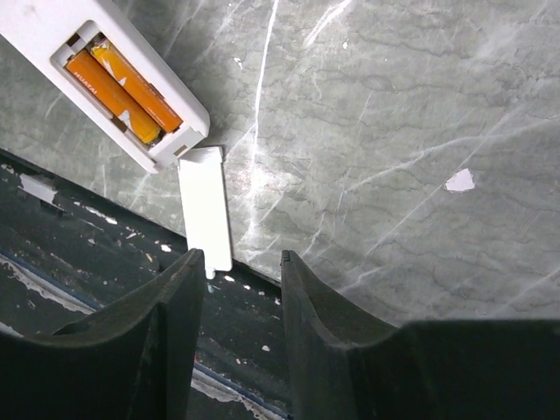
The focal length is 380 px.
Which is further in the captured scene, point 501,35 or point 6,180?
point 6,180

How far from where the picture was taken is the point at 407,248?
0.162 m

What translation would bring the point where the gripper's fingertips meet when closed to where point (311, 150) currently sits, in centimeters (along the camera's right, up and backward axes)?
(2.9, 4.4, -1.6)

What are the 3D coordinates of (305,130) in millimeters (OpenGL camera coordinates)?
(11, 34, -163)

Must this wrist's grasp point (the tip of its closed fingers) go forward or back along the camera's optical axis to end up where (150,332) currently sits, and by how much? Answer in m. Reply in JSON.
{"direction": "back", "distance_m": 0.076}

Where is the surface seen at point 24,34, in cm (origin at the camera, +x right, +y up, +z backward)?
(-9.2, 6.3, -12.9)

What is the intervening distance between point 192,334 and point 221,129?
0.095 metres

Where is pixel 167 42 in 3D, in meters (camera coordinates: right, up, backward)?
(-0.052, 0.078, -0.173)

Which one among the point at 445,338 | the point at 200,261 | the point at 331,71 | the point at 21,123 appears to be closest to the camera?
the point at 445,338

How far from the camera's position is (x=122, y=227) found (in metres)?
0.207

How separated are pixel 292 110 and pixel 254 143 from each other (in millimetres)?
23

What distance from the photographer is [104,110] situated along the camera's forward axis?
0.495ft

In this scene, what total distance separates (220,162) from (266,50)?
2.10 inches

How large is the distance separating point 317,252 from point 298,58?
8.4 cm

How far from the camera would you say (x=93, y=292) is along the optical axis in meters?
0.227

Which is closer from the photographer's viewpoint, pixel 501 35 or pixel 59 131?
pixel 501 35

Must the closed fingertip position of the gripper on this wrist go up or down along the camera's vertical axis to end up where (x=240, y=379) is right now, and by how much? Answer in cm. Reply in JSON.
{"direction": "down", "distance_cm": 7.4}

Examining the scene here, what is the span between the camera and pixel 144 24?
17.4 centimetres

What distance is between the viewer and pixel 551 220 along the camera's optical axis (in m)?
0.143

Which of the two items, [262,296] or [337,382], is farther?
[262,296]

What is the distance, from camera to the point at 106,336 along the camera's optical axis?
62 mm

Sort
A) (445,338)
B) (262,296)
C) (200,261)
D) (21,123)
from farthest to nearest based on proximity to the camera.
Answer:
(21,123) > (262,296) > (200,261) > (445,338)

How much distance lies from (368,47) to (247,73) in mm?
51

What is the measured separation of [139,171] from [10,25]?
0.085m

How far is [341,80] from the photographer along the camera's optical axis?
0.153 meters

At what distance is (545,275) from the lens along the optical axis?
148mm

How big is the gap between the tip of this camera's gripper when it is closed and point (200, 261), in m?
0.020
